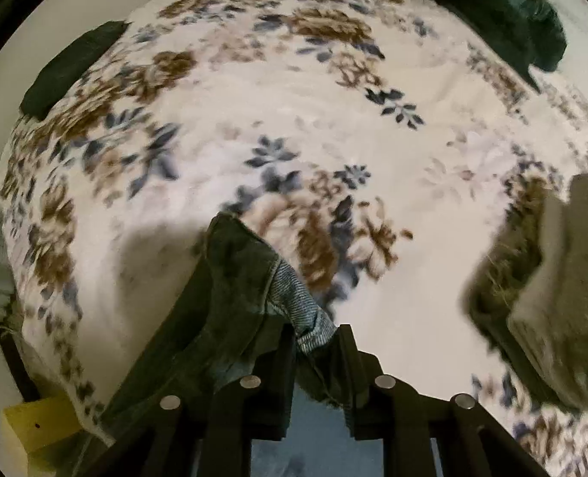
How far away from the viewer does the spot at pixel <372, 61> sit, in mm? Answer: approx. 370 millimeters
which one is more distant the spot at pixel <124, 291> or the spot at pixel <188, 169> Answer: the spot at pixel <188, 169>
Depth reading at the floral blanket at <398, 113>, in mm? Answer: approx. 337 millimeters
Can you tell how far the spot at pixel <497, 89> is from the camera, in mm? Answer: approx. 390 millimeters
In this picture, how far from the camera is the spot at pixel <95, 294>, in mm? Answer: approx. 253 millimeters
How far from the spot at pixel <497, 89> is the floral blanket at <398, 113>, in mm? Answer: approx. 348 millimeters
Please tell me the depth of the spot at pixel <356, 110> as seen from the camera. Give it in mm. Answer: approx. 334 millimeters
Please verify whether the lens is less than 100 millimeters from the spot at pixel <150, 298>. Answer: no
